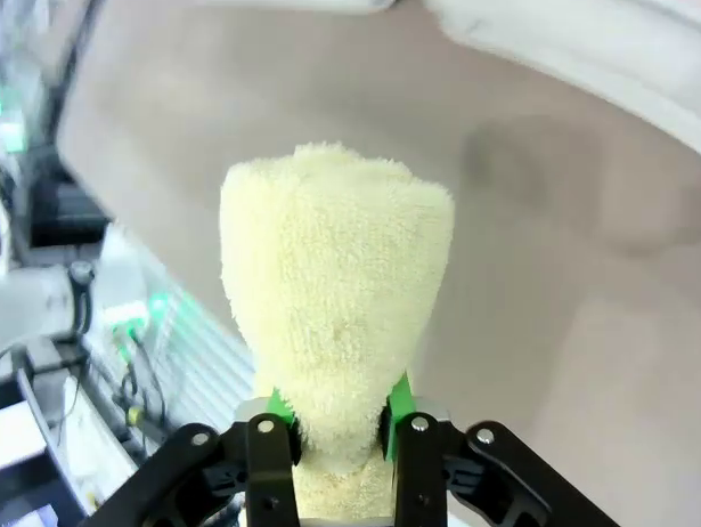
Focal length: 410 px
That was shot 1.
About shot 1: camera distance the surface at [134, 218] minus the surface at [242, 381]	-4.9 in
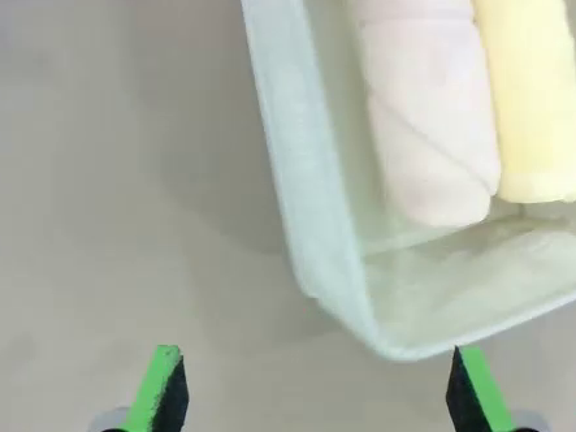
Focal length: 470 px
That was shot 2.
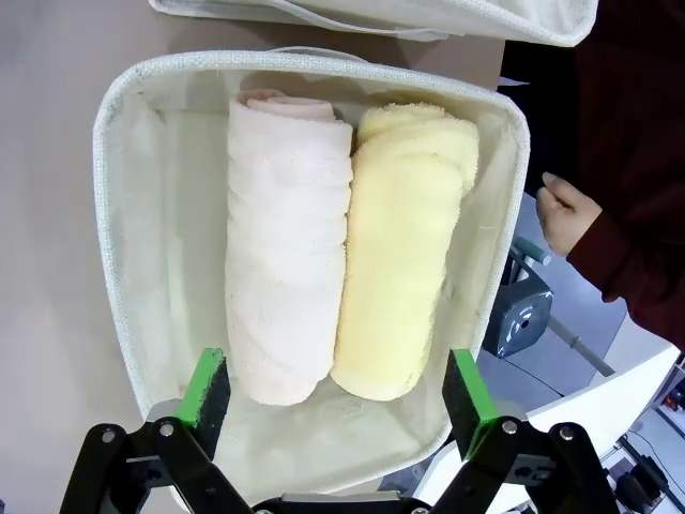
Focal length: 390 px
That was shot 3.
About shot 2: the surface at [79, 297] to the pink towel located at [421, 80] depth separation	2.6 in
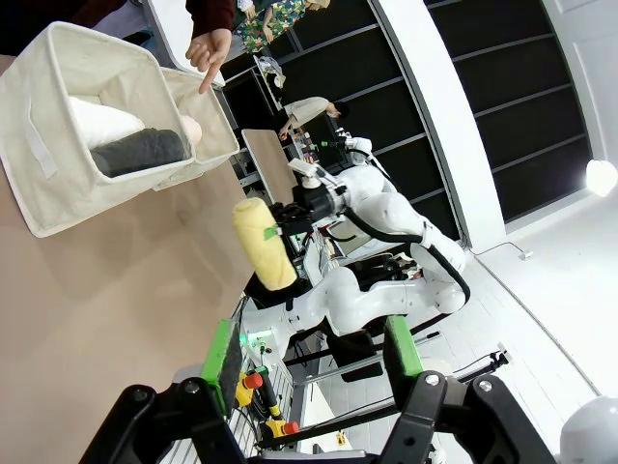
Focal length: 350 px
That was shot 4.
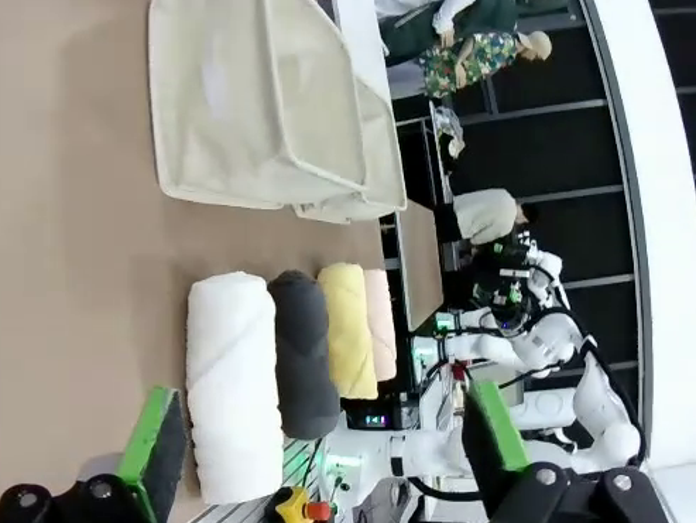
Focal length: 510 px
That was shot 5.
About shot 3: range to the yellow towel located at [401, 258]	9.3 in
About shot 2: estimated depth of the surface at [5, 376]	13.2 in
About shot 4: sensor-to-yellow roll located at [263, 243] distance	28.1 in
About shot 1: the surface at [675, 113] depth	6.7 in
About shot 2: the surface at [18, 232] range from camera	12.7 in
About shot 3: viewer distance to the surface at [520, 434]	3.6 in
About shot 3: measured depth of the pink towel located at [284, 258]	8.5 in
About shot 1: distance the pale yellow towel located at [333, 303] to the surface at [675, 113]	8.7 in
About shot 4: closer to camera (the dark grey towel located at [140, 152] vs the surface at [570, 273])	the dark grey towel located at [140, 152]
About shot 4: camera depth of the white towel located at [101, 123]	16.3 in
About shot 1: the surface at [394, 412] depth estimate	4.4 in
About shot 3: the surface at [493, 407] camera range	4.1 in
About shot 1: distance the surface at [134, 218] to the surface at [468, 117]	15.7 in
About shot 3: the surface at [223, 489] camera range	2.8 in
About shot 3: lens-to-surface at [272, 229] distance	8.2 in
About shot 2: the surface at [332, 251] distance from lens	9.7 in
